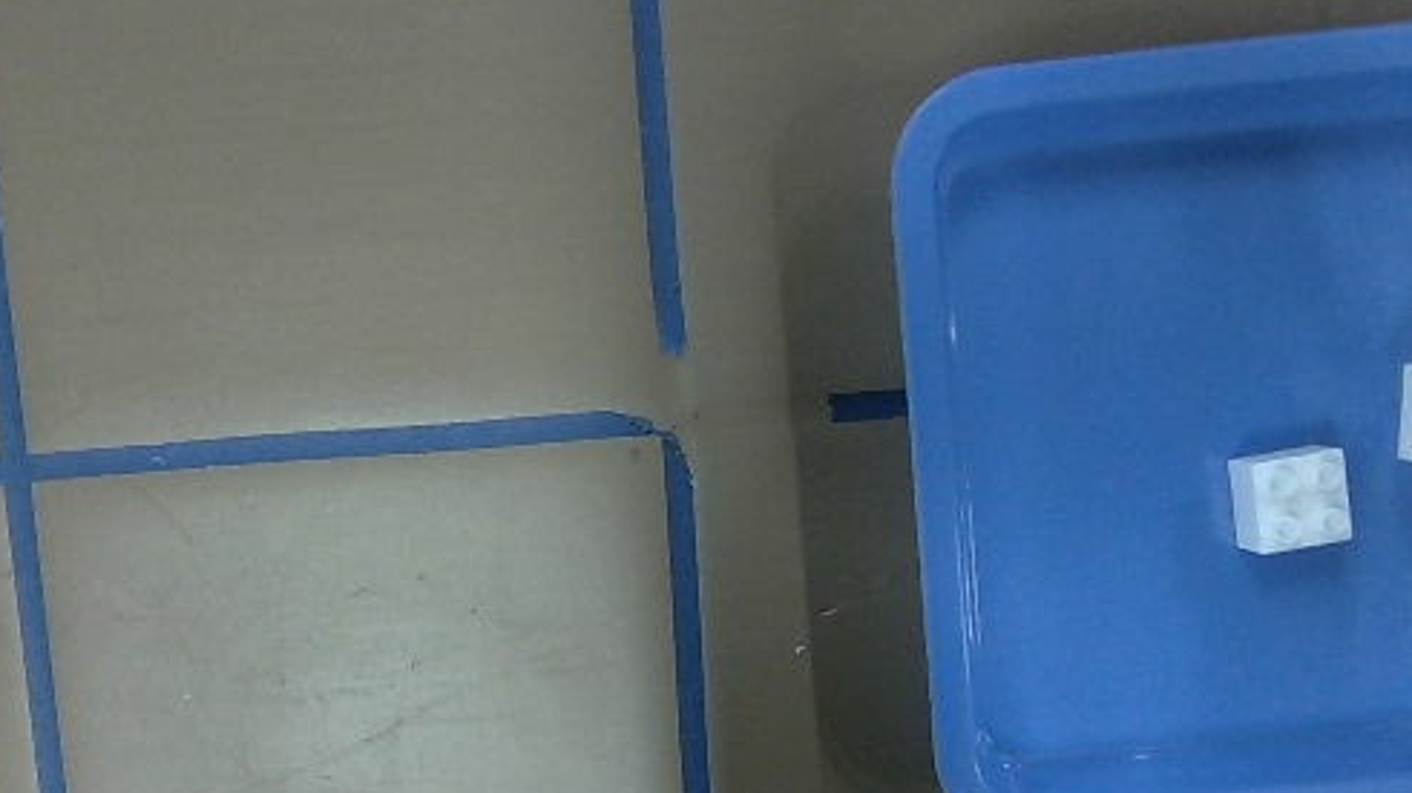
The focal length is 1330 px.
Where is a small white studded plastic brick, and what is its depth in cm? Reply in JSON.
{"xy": [1286, 489], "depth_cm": 46.1}
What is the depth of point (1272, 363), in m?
0.48
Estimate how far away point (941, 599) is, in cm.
45.7
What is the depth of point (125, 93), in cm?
47.3
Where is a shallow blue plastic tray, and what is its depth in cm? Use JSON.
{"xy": [1177, 260], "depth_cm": 47.3}
